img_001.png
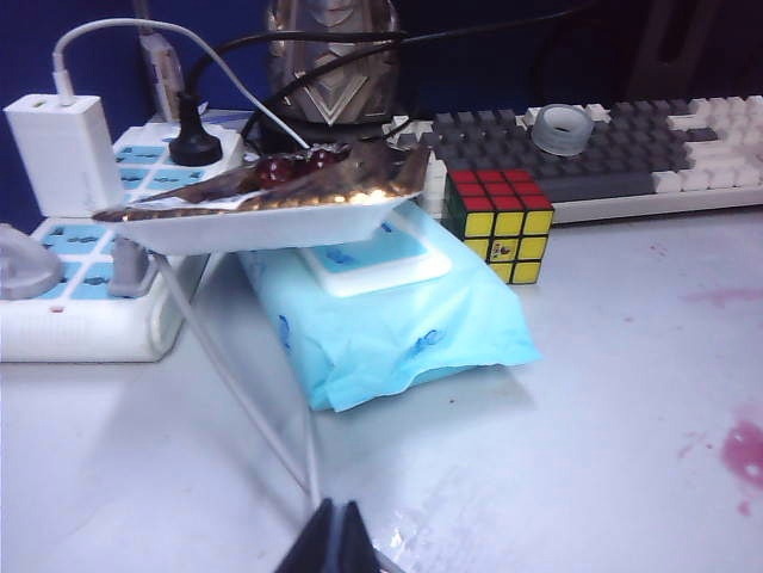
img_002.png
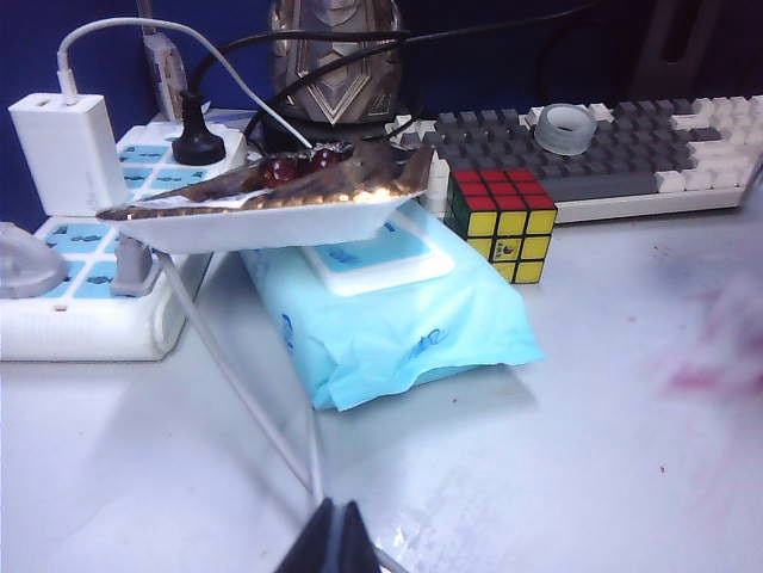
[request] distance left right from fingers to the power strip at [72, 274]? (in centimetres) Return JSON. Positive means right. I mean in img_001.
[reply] {"right_cm": -16.8}
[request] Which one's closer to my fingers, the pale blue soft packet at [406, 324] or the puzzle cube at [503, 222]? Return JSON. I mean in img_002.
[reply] {"value": "pale blue soft packet"}
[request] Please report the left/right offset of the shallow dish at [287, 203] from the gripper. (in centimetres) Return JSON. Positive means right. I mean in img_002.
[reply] {"right_cm": -3.2}
